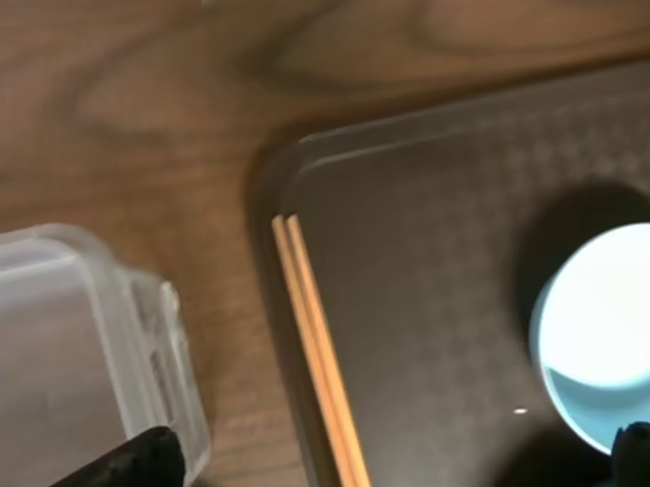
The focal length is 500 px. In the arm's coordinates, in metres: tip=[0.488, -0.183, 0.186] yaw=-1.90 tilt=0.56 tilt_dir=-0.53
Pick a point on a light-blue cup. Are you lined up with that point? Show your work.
Light-blue cup: at (649, 335)
Spot straight below the gripper: (357, 364)
Error right in the picture ~ 0.174 m
Error up in the picture ~ 0.016 m
Picture right, in the arm's axes = (cos(yaw), sin(yaw)) = (cos(-1.90), sin(-1.90)) = (-0.323, -0.946)
Picture up, in the arm's axes = (-sin(yaw), cos(yaw)) = (0.946, -0.323)
Move = error right * picture right + error up * picture up = 0.174 * (-0.323, -0.946) + 0.016 * (0.946, -0.323) = (-0.041, -0.170) m
New position = tip + move = (0.488, -0.183) + (-0.041, -0.170) = (0.447, -0.353) m
Length of the move = sqrt((-0.041)**2 + (-0.170)**2) = 0.175 m
Lined up (within 0.02 m)? 0.175 >= 0.02, so no
